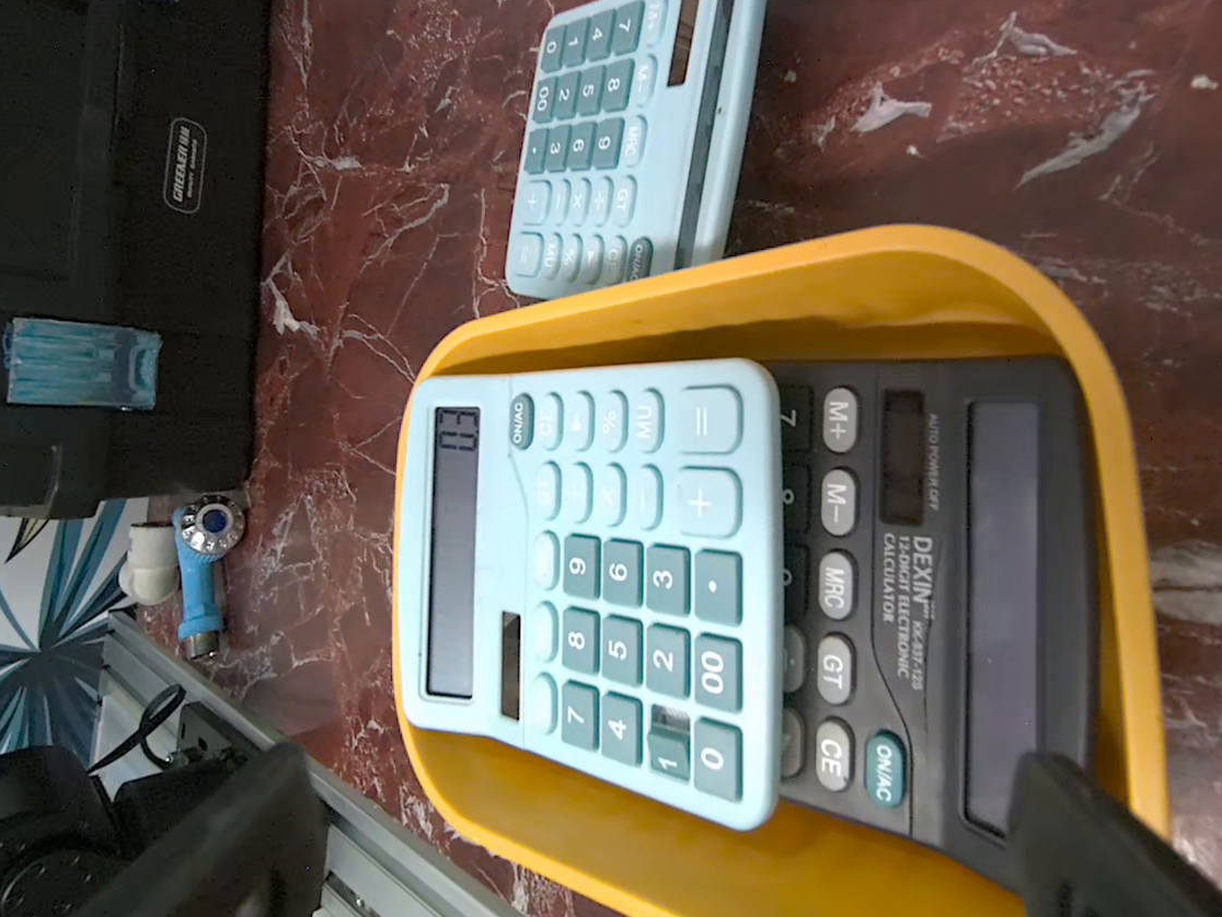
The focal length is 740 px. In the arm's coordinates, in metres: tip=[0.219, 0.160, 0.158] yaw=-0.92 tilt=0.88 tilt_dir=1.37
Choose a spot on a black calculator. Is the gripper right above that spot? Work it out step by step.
Black calculator: at (929, 577)
Going straight down, the gripper lands at: (951, 651)
Error right in the picture ~ -0.005 m
Error up in the picture ~ 0.016 m
Picture right, in the arm's axes = (cos(yaw), sin(yaw)) = (cos(-0.92), sin(-0.92)) = (0.606, -0.796)
Picture up, in the arm's axes = (-sin(yaw), cos(yaw)) = (0.796, 0.606)
Move = error right * picture right + error up * picture up = -0.005 * (0.606, -0.796) + 0.016 * (0.796, 0.606) = (0.010, 0.014) m
Target = tip + move = (0.219, 0.160) + (0.010, 0.014) = (0.229, 0.174) m
Length of the move = sqrt(0.010**2 + 0.014**2) = 0.017 m
Lined up (within 0.02 m)? 0.017 < 0.02, so yes
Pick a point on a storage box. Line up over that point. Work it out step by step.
Storage box: at (761, 274)
Going straight down, the gripper lands at: (951, 651)
Error right in the picture ~ -0.033 m
Error up in the picture ~ 0.089 m
Picture right, in the arm's axes = (cos(yaw), sin(yaw)) = (cos(-0.92), sin(-0.92)) = (0.606, -0.796)
Picture up, in the arm's axes = (-sin(yaw), cos(yaw)) = (0.796, 0.606)
Move = error right * picture right + error up * picture up = -0.033 * (0.606, -0.796) + 0.089 * (0.796, 0.606) = (0.051, 0.080) m
Target = tip + move = (0.219, 0.160) + (0.051, 0.080) = (0.270, 0.240) m
Length of the move = sqrt(0.051**2 + 0.080**2) = 0.095 m
Lined up before the move (within 0.02 m)? 0.095 >= 0.02, so no
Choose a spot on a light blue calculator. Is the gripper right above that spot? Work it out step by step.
Light blue calculator: at (600, 577)
Going straight down, the gripper lands at: (951, 651)
Error right in the picture ~ -0.102 m
Error up in the picture ~ 0.012 m
Picture right, in the arm's axes = (cos(yaw), sin(yaw)) = (cos(-0.92), sin(-0.92)) = (0.606, -0.796)
Picture up, in the arm's axes = (-sin(yaw), cos(yaw)) = (0.796, 0.606)
Move = error right * picture right + error up * picture up = -0.102 * (0.606, -0.796) + 0.012 * (0.796, 0.606) = (-0.052, 0.088) m
Target = tip + move = (0.219, 0.160) + (-0.052, 0.088) = (0.167, 0.248) m
Length of the move = sqrt((-0.052)**2 + 0.088**2) = 0.102 m
Lined up (within 0.02 m)? 0.102 >= 0.02, so no
